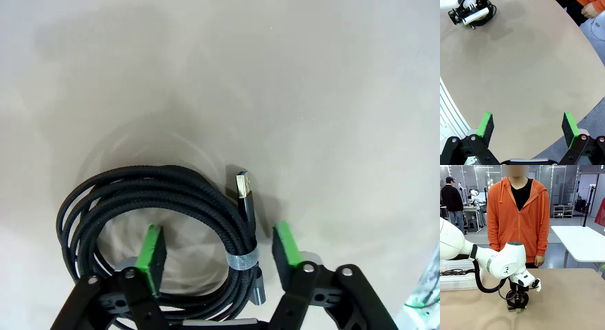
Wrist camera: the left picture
What depth does the camera see the surface at (83, 257) at? In inches, please.
Answer:
approximately 5.3 inches
How far is the surface at (244, 182) located from the surface at (397, 261)? In inches, please.
Answer:
approximately 6.8 inches
Who is nearer to the camera, the surface at (419, 123) or the surface at (351, 267)?
Answer:
the surface at (351, 267)
Tell me the distance from the viewpoint to the surface at (30, 51). In inches, please.
Answer:
approximately 4.2 inches
As seen in the photo, which lies farther from the camera: the surface at (244, 182) or the surface at (397, 261)?
Answer:
the surface at (397, 261)
Checking: how far is the surface at (379, 213) from my camera right now? In inches, please.
Answer:
approximately 6.0 inches
